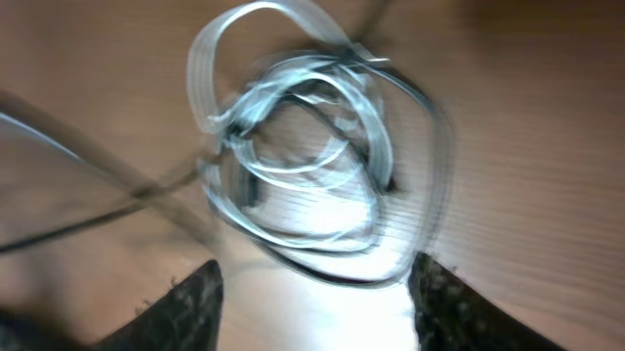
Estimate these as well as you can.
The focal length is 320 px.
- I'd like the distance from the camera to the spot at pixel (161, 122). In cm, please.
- The spot at pixel (161, 122) sits about 24.9cm away.
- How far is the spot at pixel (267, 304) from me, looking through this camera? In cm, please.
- It's roughly 26.0cm from the lens.
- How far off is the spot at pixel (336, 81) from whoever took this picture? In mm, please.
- It's 193mm away.
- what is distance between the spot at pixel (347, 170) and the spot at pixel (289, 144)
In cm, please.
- Estimated: 4.3cm.
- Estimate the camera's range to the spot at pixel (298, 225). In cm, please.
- Roughly 23.0cm from the viewpoint.
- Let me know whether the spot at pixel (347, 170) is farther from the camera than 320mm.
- nope
